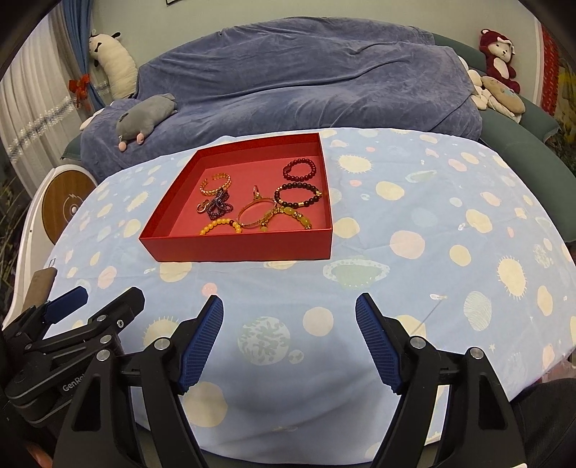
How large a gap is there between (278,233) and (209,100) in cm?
131.9

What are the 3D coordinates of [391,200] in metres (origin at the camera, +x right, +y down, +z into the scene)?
(0.150, -0.061, 0.300)

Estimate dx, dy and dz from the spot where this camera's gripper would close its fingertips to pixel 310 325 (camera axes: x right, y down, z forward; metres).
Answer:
(0.019, 0.044, 0.075)

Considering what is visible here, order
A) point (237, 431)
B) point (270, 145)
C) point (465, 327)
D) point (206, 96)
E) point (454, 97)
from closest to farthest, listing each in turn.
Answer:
point (237, 431) → point (465, 327) → point (270, 145) → point (454, 97) → point (206, 96)

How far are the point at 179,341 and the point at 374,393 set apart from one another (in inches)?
6.57

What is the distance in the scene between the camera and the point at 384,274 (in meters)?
0.228

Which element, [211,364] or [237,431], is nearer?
[237,431]

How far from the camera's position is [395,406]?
0.138 meters

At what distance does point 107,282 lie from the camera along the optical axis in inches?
10.58

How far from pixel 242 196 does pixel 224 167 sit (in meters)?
0.119

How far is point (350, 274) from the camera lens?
0.234 metres

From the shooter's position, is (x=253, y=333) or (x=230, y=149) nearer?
(x=253, y=333)

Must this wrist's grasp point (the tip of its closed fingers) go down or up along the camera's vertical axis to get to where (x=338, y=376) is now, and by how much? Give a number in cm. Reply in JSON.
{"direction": "down", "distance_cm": 8.2}

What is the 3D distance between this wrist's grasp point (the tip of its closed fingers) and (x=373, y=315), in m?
0.051

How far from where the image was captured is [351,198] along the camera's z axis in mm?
312

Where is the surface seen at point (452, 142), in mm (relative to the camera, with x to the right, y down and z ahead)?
(418, -255, 416)

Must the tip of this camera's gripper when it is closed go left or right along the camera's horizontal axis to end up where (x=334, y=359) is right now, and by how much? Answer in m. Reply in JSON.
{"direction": "right", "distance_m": 0.040}

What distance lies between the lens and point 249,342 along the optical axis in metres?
0.200

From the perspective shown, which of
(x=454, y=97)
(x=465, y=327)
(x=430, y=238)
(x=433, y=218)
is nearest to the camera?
(x=465, y=327)

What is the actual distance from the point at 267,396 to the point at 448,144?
611mm

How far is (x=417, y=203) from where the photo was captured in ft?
0.952

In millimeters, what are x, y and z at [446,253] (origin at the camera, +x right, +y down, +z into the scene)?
(197, 14, 229)

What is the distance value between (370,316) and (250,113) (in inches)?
37.89

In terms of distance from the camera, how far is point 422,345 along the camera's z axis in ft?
0.228

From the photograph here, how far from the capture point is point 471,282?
197 millimetres

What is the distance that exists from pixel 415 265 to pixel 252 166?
0.326 m

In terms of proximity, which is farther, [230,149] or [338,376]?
[230,149]
